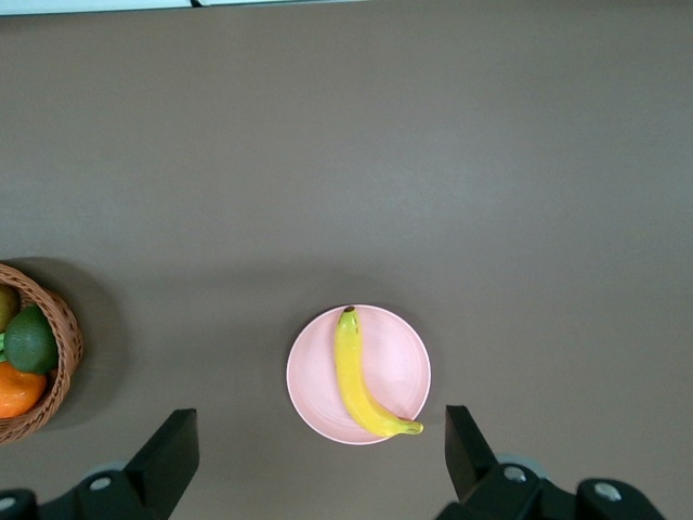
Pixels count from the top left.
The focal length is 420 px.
Let me know the depth of the spot at 394,105. Answer: Roughly 562 mm
The spot at 655,298 is less than 780 mm from camera, true? Yes or no? Answer: Yes
Camera distance of the spot at 583,308? Answer: Roughly 582 mm
distance from camera to the spot at 248,476? Answer: Roughly 608 mm
What's the depth to the spot at 422,485? Answer: Roughly 607 mm
What's the length of the vector from the spot at 422,485 to the spot at 394,105? Answer: Roughly 540 mm
